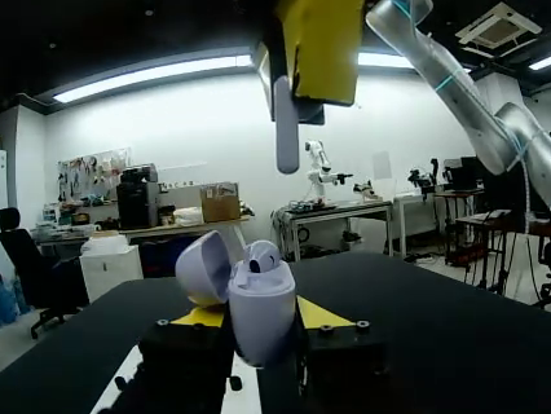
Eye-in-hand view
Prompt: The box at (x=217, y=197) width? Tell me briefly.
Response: The width across the box at (x=217, y=197) works out to 0.33 m.

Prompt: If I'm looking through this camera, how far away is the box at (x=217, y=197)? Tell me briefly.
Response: The distance between the lens and the box at (x=217, y=197) is 2.44 m.

